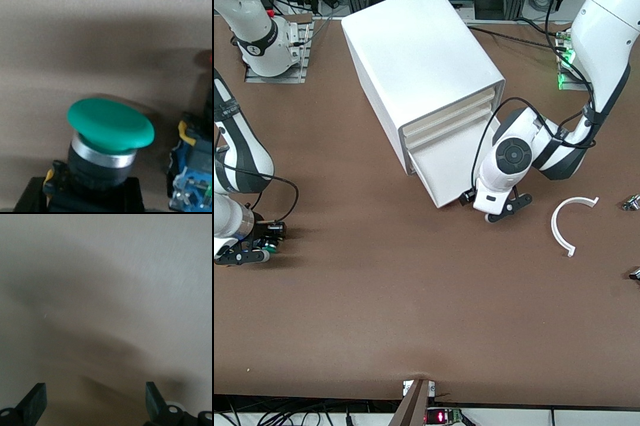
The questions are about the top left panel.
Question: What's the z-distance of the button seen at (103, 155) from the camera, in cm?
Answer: Around 13.5 centimeters

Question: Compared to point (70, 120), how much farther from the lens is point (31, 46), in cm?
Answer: Around 2.5 centimeters

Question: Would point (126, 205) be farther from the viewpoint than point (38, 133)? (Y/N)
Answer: N

